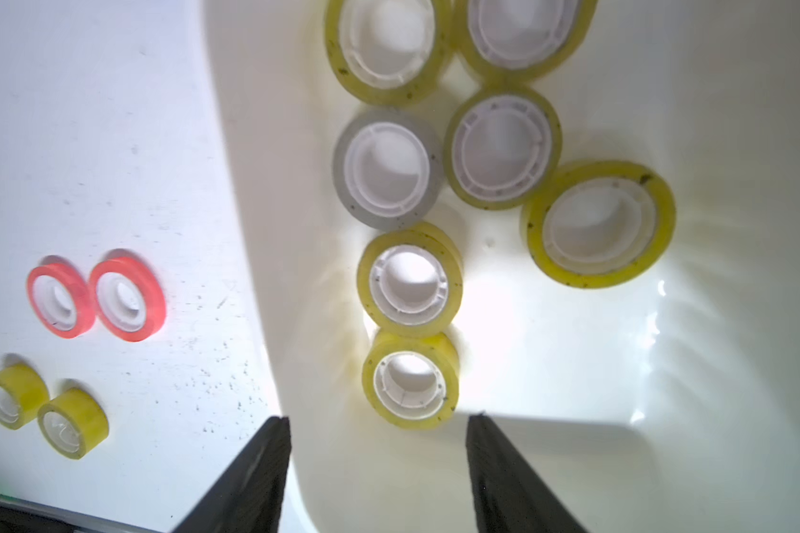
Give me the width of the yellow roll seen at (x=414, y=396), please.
47 mm
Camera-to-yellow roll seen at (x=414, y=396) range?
168 mm
